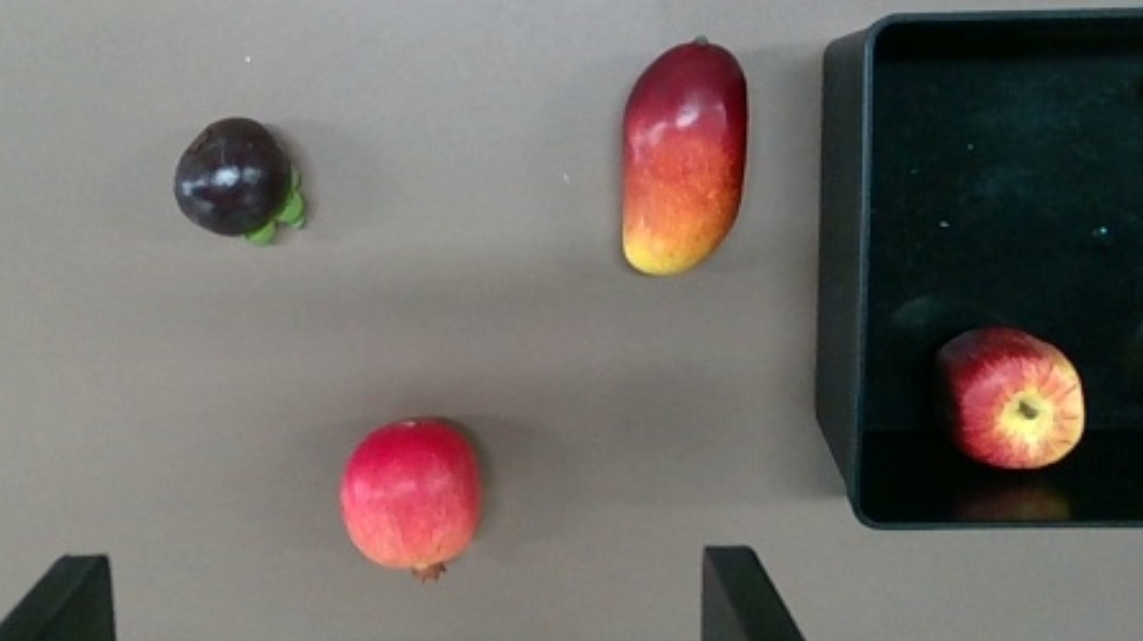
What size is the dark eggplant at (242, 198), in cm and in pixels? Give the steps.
Real size ≈ 6.8 cm
Edges: (206, 126), (264, 241)
Size in pixels = √((264 - 206)² + (241 - 126)²) = 129 px
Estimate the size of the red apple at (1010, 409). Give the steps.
Real size ≈ 7.0 cm
Edges: (1010, 328), (1010, 467)
Size in pixels = 467 - 328 = 139 px
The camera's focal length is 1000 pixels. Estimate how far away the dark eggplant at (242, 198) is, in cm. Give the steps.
Depth = focal length · real size / size in pixels = 1000 · 6.8 / 129 = 52.7 cm
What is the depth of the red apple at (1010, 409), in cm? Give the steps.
Depth = focal length · real size / size in pixels = 1000 · 7.0 / 139 = 50.4 cm
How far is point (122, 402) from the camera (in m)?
0.59
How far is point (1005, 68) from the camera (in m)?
0.53
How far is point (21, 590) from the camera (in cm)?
61.0
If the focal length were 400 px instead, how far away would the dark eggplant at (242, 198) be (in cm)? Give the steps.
Depth = focal length · real size / size in pixels = 400 · 6.8 / 129 = 21.1 cm
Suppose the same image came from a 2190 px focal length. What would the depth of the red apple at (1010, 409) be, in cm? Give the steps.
Depth = focal length · real size / size in pixels = 2190 · 7.0 / 139 = 110.3 cm
